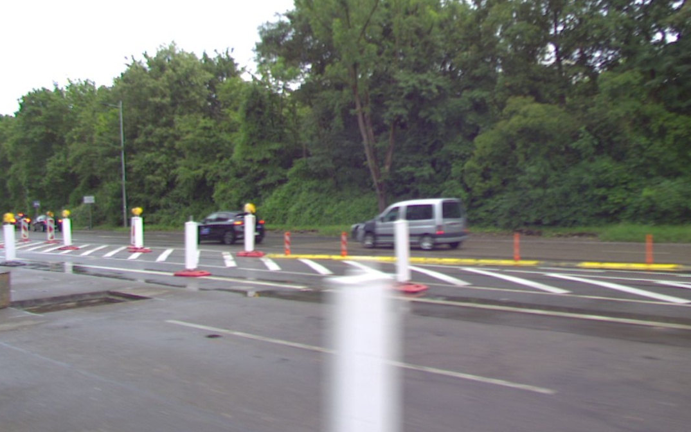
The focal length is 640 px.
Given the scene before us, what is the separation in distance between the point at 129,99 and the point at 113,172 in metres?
8.21

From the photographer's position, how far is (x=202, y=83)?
50.9m

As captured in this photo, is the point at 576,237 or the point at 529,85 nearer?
the point at 576,237

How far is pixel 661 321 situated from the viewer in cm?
784

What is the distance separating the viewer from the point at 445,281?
40.9ft

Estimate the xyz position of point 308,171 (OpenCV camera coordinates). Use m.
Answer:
(-2.33, -2.81, 41.55)

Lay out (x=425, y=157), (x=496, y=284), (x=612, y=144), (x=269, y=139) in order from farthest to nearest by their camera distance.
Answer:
(x=269, y=139) > (x=425, y=157) > (x=612, y=144) > (x=496, y=284)

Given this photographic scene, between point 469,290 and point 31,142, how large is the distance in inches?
2865

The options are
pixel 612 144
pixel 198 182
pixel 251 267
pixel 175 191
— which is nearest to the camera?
pixel 251 267

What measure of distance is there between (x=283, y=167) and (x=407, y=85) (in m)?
20.2

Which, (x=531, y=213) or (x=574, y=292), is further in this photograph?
(x=531, y=213)

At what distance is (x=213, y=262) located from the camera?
62.9 feet

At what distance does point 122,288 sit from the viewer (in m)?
14.2

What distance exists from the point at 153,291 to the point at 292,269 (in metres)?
4.06

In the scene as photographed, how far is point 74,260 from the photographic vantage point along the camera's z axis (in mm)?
23048

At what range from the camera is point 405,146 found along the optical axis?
102ft

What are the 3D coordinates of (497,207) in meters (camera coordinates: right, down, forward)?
(6.71, -0.34, 27.77)

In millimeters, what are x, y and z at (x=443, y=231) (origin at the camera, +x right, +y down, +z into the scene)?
(3185, 479, 20621)

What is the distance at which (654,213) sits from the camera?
76.1 ft

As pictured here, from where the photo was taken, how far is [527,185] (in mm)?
25245

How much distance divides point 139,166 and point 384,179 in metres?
26.3

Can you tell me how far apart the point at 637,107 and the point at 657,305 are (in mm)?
17293

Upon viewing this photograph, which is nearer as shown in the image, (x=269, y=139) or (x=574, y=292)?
(x=574, y=292)
